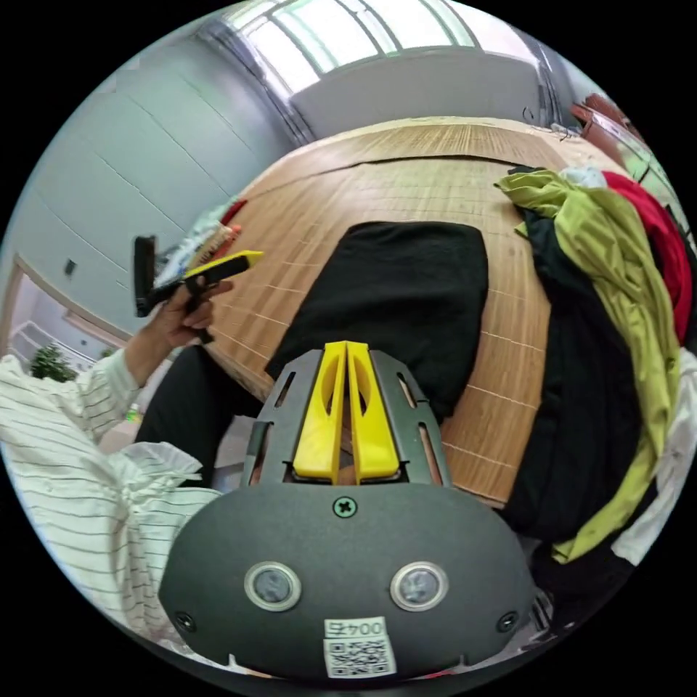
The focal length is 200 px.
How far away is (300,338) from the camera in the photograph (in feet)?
0.991

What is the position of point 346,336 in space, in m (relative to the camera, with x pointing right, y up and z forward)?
(-0.005, 0.025, 0.270)

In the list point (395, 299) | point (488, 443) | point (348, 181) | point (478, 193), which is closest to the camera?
point (488, 443)

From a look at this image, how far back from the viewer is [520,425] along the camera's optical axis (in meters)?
0.183

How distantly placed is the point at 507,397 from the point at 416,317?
154 mm

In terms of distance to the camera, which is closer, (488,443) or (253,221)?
(488,443)

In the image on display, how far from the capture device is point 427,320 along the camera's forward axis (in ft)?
0.768

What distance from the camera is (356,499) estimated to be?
0.152ft

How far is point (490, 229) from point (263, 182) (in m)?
1.557

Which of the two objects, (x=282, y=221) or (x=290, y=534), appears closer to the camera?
(x=290, y=534)

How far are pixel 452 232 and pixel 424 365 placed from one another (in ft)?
0.704

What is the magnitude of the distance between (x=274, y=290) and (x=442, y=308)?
377 millimetres

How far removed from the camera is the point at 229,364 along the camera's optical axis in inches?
16.32

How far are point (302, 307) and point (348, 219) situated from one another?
0.304 meters

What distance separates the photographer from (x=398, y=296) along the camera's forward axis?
25.5 centimetres

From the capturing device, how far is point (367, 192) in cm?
49.0

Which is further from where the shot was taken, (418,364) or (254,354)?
(254,354)

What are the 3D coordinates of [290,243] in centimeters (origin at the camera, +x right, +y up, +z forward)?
(-17.3, 31.7, 51.5)

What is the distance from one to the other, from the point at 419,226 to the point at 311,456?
34.3 centimetres

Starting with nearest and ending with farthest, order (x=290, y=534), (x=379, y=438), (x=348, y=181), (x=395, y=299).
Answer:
(x=290, y=534) → (x=379, y=438) → (x=395, y=299) → (x=348, y=181)

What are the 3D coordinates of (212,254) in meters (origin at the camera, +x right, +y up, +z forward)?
(-0.594, 0.431, 0.692)

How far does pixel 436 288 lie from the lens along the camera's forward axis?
23.7 centimetres

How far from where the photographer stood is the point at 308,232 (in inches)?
19.81
